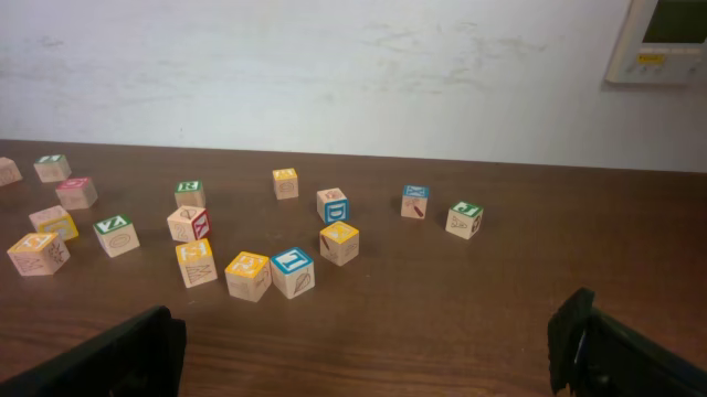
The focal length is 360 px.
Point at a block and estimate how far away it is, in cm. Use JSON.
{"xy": [38, 254], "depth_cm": 34.9}
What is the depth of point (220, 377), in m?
0.265
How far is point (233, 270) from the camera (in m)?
0.326
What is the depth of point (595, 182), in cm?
56.8
